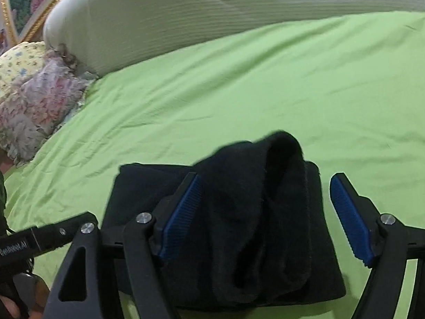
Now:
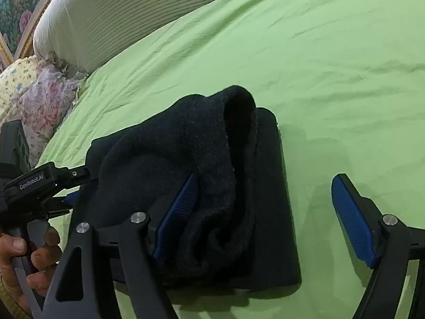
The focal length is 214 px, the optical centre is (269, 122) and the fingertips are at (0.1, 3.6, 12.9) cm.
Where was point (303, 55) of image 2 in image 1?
[340, 114]
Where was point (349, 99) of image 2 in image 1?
[380, 163]
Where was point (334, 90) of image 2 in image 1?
[368, 154]
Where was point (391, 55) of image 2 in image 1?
[411, 125]
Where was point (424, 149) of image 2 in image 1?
out of view
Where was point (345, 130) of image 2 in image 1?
[377, 188]
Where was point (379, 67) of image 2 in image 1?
[402, 136]
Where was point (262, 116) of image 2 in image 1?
[310, 168]
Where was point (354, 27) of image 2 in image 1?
[382, 92]
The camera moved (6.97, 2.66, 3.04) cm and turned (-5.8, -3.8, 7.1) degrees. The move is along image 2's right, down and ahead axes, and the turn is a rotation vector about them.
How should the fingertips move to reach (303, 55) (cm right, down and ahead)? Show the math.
In image 1: (340, 114)
Lens distortion: small
With the camera's turn undone = (340, 114) rotated by (5.8, 3.8, -7.1) degrees = (354, 82)
Disparity in x = 354 - 303 = 51 px
Pixels from centre = 354 - 269 = 85 px
Depth = (focal length × move right - pixels from centre × move ahead) / disparity = (214 × 6.97 - 85 × 3.04) / 51 = (1491.58 - 258.4) / 51 = 1233.18 / 51 = 24.2 cm
Right of the camera ≈ 4.1 cm
Down from the camera ≈ -8.0 cm
From the fingertips = (right, down, depth) - fingertips = (4.1, -8.0, 24.2) - (0.1, 3.6, 12.9) = (4.0, -11.6, 11.3) cm
If I closed now, would that point be between the fingertips? no
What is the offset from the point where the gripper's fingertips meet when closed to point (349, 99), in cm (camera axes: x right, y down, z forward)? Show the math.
In image 1: (380, 163)
Lens distortion: too large to triangulate
Estimated depth ≈ 17.3 cm
Right of the camera ≈ 6.9 cm
Down from the camera ≈ -2.0 cm
From the fingertips = (right, down, depth) - fingertips = (6.9, -2.0, 17.3) - (0.1, 3.6, 12.9) = (6.8, -5.6, 4.4) cm
If I closed now, would that point be between the fingertips? no
